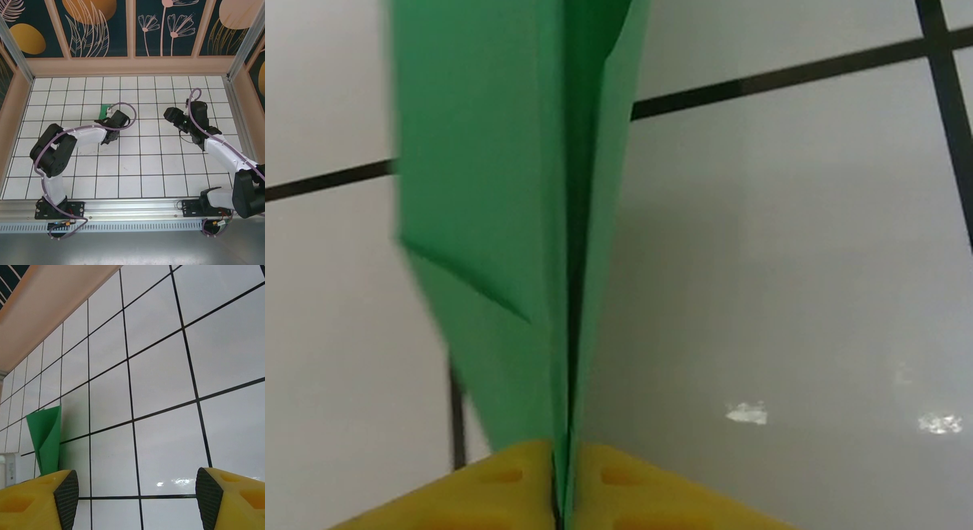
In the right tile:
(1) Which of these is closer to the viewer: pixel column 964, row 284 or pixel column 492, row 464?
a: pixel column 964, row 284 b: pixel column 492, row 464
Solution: b
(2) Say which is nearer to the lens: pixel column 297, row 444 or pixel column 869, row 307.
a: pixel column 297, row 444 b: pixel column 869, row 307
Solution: b
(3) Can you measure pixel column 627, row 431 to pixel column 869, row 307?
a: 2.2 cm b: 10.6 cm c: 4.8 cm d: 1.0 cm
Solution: c
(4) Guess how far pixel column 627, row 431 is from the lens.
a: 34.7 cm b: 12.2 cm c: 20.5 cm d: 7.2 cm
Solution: b
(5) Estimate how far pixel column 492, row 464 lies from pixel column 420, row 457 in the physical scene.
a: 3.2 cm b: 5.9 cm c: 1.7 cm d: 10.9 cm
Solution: b
